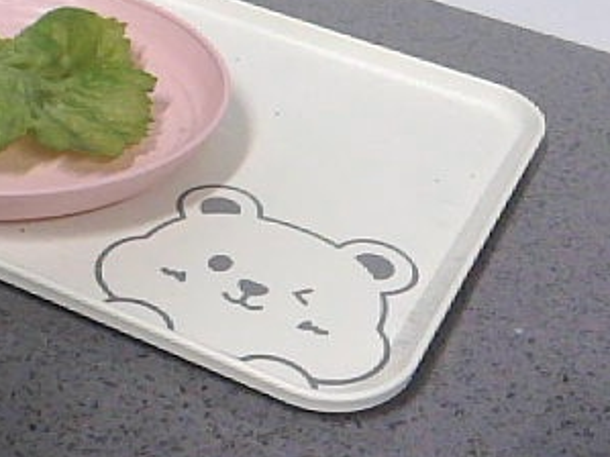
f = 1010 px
Question: Where along the depth axis is the surface at 551,70, counting from the camera? (Unit: metres) Roughly is fine.
Answer: 0.60

Question: Which lies at the greater depth: the surface at 107,139 or the surface at 98,358?
Answer: surface at 107,139

Question: Determine whether the surface at 486,37 is positioned at a distance of less than 1 metre from the camera. (Y/N)
Answer: Y

Question: How far apart, point to point, are the surface at 13,43 and the surface at 486,37? (Unit: metres) Roughly is fine.
Answer: 0.30

Question: If I'm looking through this camera, how far away is the surface at 13,43? (Unit: metres) Roughly is fine.
Answer: 0.46

Question: I'd like the distance from the camera to the surface at 411,421. (Unit: metres) Roughly is fine.
Answer: 0.34

